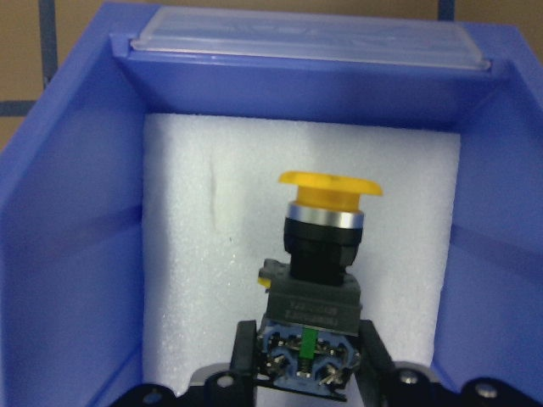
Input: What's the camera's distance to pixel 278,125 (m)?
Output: 0.215
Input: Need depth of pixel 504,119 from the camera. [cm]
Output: 18.0
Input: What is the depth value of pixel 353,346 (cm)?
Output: 15.0
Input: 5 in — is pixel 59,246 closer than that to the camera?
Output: no
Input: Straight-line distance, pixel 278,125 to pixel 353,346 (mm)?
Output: 121
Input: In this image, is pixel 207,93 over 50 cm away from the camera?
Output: no
